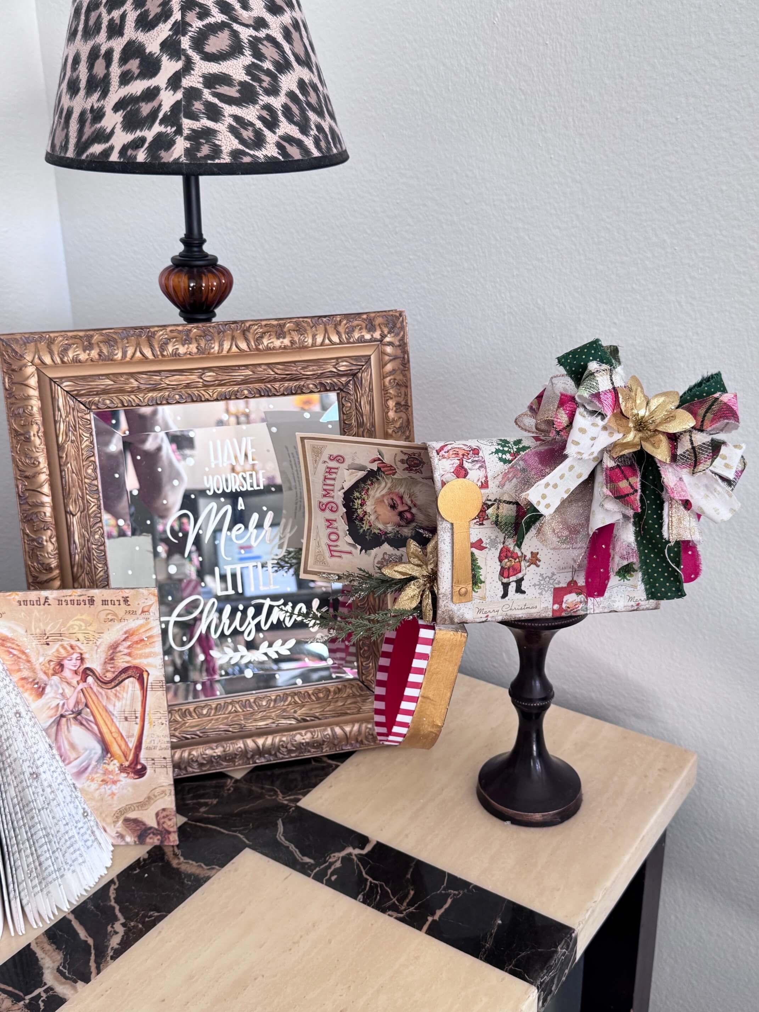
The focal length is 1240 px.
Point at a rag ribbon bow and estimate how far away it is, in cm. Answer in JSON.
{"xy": [630, 467], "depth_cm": 83.8}
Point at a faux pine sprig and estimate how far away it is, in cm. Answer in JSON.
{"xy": [375, 589], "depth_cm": 92.7}
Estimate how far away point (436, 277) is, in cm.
110.7
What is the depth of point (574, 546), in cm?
87.8
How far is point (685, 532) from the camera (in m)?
0.84
